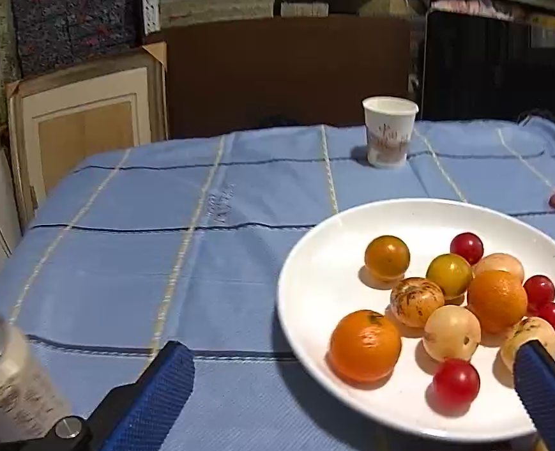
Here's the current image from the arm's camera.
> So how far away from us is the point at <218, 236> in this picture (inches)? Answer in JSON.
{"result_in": 15.8}
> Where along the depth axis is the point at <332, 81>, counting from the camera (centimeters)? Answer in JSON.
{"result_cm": 124.2}
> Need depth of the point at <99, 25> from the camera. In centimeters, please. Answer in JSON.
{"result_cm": 119.9}
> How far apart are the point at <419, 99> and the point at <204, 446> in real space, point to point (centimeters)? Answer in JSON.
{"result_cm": 129.2}
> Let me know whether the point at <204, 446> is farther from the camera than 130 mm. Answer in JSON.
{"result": true}
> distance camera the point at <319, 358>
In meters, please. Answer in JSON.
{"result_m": 0.230}
